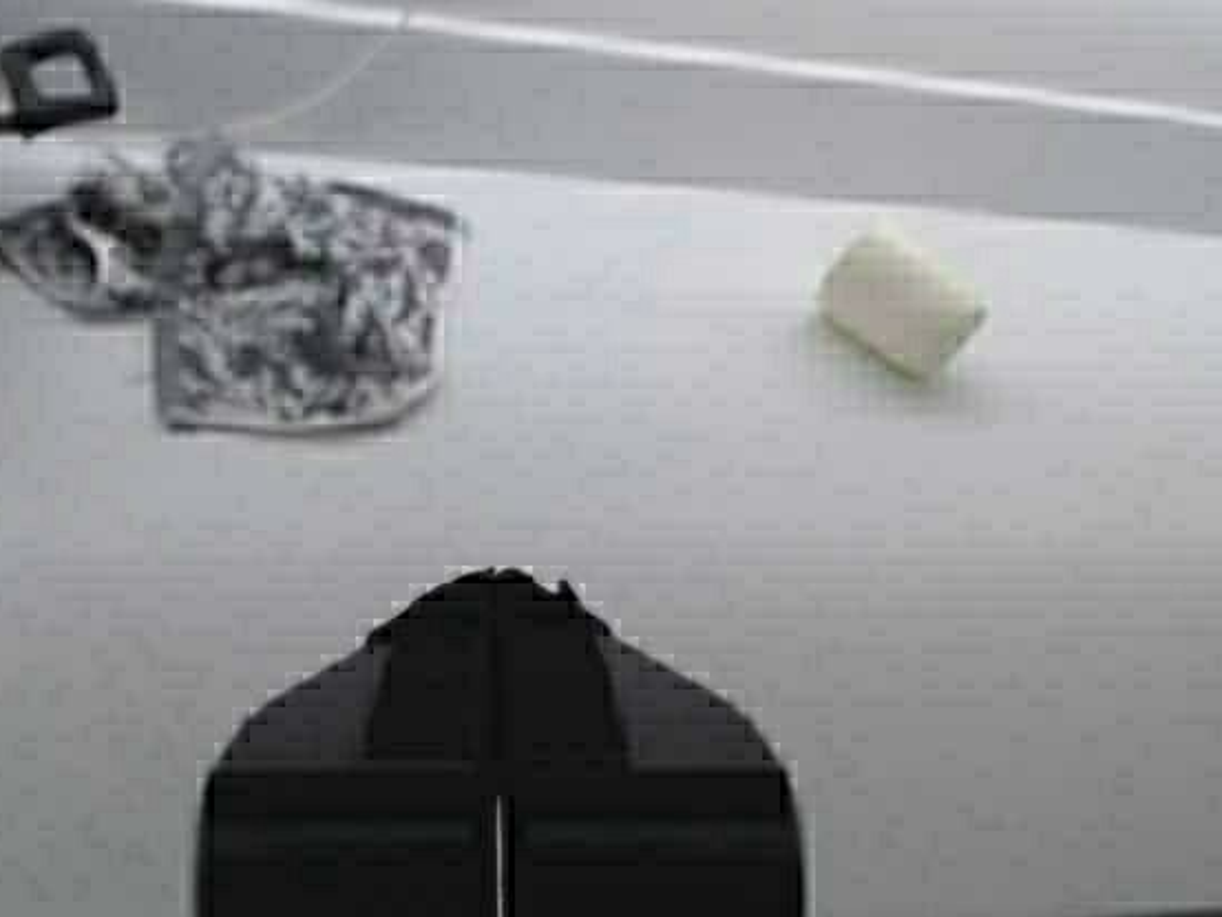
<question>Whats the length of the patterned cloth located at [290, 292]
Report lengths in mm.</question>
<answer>around 240 mm</answer>
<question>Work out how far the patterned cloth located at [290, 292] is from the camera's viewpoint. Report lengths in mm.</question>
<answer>Maybe 743 mm.</answer>
